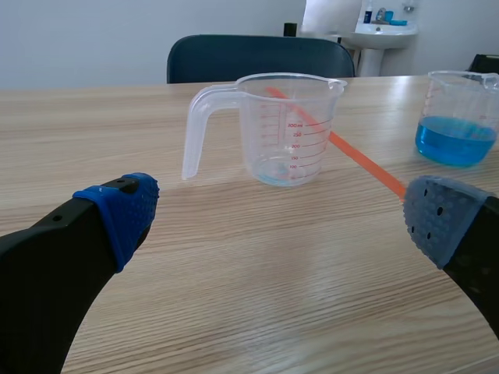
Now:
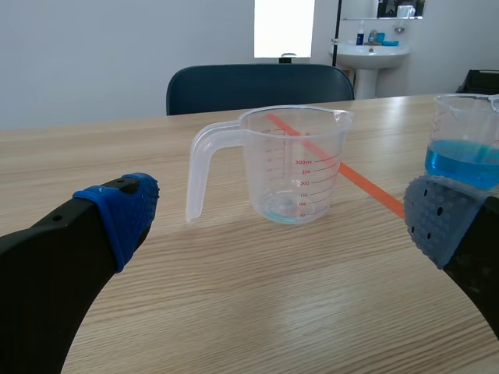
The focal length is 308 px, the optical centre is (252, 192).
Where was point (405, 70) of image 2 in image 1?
[411, 52]
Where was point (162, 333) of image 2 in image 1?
[157, 271]
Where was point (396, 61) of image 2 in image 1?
[403, 42]
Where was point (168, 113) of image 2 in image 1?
[169, 81]
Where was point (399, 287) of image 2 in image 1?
[376, 243]
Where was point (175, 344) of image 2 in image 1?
[169, 281]
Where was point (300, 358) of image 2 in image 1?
[280, 296]
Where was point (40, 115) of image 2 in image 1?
[38, 80]
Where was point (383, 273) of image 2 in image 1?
[364, 232]
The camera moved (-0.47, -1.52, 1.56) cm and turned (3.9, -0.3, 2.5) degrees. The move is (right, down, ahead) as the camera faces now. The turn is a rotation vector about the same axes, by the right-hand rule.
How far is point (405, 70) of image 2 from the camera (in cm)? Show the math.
Same point in image 1: (411, 52)
Lens distortion: small
With the camera's turn undone = (411, 52) rotated by (-3.9, 0.3, -2.5) degrees = (403, 70)
Disparity in x = 403 - 405 = -2 px, too small to triangulate
Depth by eye ~ 222.7 cm
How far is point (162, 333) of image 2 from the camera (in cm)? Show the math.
Same point in image 1: (157, 271)
Lens distortion: small
With the camera's turn undone = (157, 271) rotated by (-3.9, 0.3, -2.5) degrees = (161, 298)
Disparity in y = 298 - 333 = -35 px
Pixels from centre = 298 - 192 = 106 px
Depth = (focal length * move down - pixels from centre * move ahead) / disparity = (308 * (-1.52) - 106 * 1.56) / (-35) = (-468.16 - 165.36) / (-35) = -633.52 / (-35) = 18.1 cm
